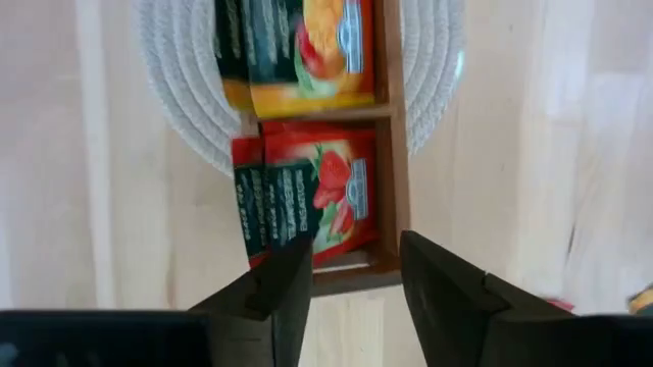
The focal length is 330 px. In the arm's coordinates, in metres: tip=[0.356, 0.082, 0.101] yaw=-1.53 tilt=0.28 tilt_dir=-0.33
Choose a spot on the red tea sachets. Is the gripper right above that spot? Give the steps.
Red tea sachets: pixel (305, 199)
Spot straight below the gripper: (337, 214)
Offset right in the image: about -0.016 m
Offset up in the image: about 0.009 m
Image right, in the arm's axes = (cos(yaw), sin(yaw)) = (cos(-1.53), sin(-1.53)) = (0.041, -0.999)
Image up, in the arm's axes = (-sin(yaw), cos(yaw)) = (0.999, 0.041)
Move = offset right * image right + offset up * image up = -0.016 * (0.041, -0.999) + 0.009 * (0.999, 0.041) = (0.008, 0.016) m
Goal = tip + move = (0.356, 0.082) + (0.008, 0.016) = (0.364, 0.098) m
Length of the move = sqrt(0.008^2 + 0.016^2) = 0.018 m
Lined up (within 0.02 m)? 0.018 < 0.02, so yes
